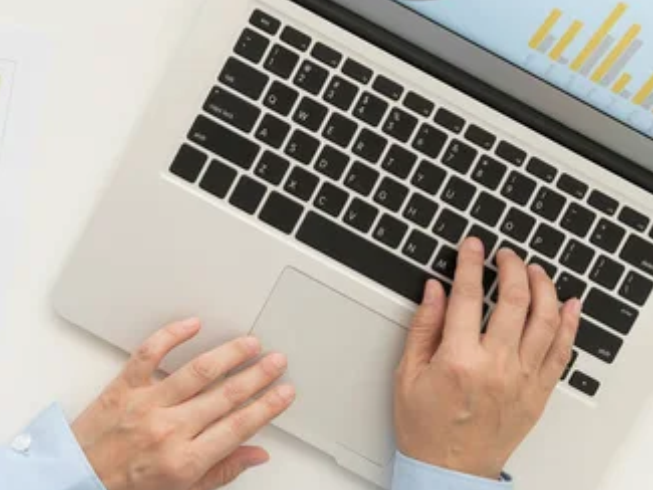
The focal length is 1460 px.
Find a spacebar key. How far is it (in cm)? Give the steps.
Pixel: (364, 256)
Opposite edges: (302, 223), (422, 290)
Apparent size = sqrt((422 - 302)^2 + (290 - 223)^2) = 137 px
Actual size ≈ 7.7 cm
Depth = focal length * actual size / apparent size = 1460 * 7.7 / 137 = 82.1 cm
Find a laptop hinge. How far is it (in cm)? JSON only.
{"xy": [483, 93], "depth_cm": 81.9}
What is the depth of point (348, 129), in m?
0.82
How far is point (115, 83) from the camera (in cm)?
85.3
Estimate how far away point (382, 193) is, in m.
0.82
